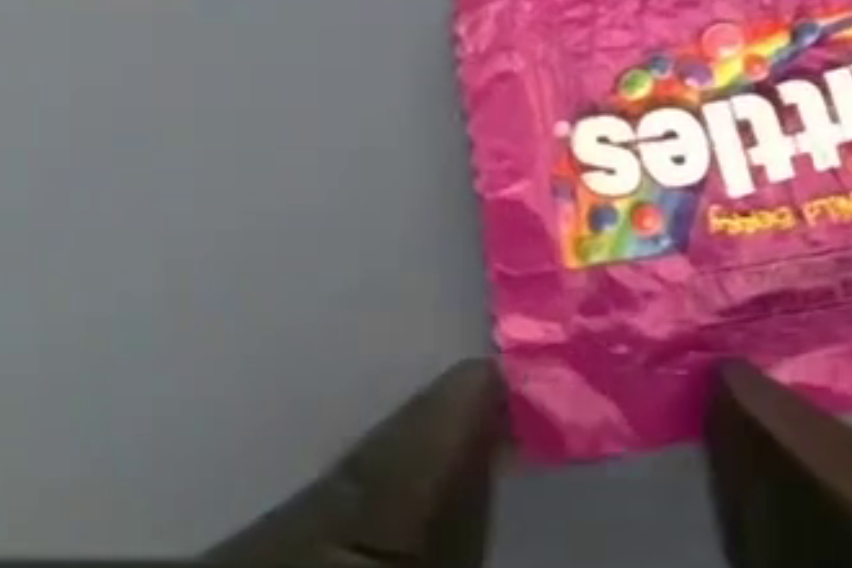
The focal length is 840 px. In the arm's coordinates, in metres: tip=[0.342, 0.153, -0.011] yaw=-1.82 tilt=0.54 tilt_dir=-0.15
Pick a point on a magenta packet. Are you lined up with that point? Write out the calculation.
Magenta packet: at (608, 396)
Where the gripper would land: (612, 385)
Gap right in the image ≈ -0.001 m
Gap up in the image ≈ -0.001 m
Image right, in the arm's axes = (cos(yaw), sin(yaw)) = (cos(-1.82), sin(-1.82)) = (-0.247, -0.969)
Image up, in the arm's axes = (-sin(yaw), cos(yaw)) = (0.969, -0.247)
Move = gap right * image right + gap up * image up = -0.001 * (-0.247, -0.969) + (-0.001) * (0.969, -0.247) = (-0.001, 0.001) m
Target = tip + move = (0.342, 0.153) + (-0.001, 0.001) = (0.341, 0.154) m
Distance to move = sqrt((-0.001)^2 + 0.001^2) = 0.001 m
Lined up (within 0.02 m)? 0.001 < 0.02, so yes
